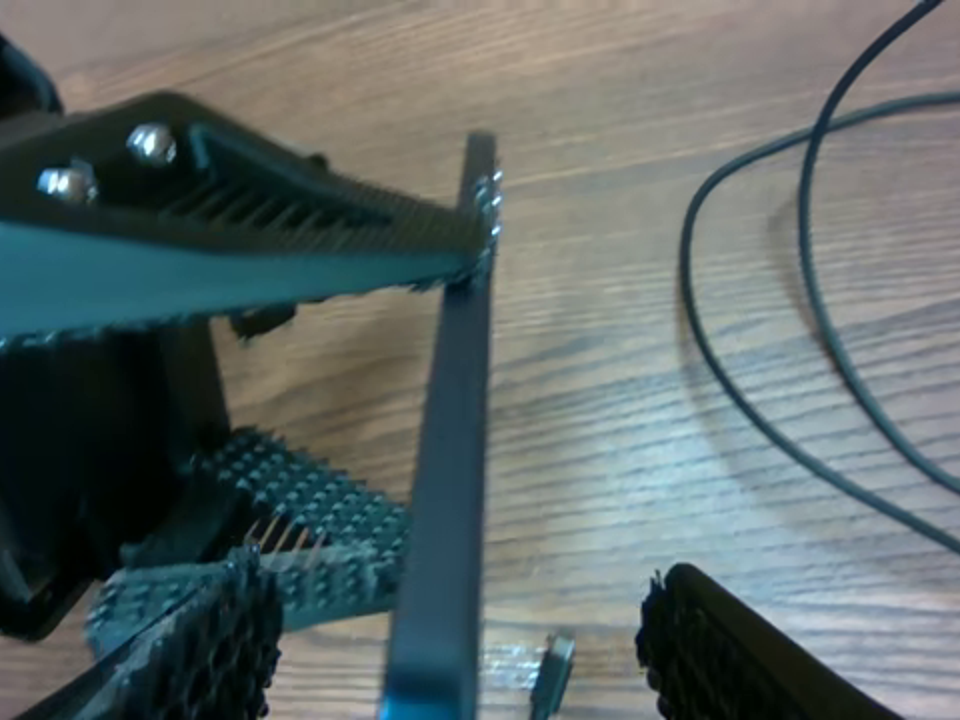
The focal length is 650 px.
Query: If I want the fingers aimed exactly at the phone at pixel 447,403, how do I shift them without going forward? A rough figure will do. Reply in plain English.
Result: The horizontal and vertical correction to target the phone at pixel 447,403 is 0.00 m to the left and 0.03 m up.
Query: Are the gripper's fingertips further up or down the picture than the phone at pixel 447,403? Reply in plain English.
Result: The gripper's fingertips are further down in the picture.
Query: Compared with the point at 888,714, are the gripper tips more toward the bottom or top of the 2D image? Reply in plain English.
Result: The gripper tips are nearer the top of the 2D image than the point at 888,714.
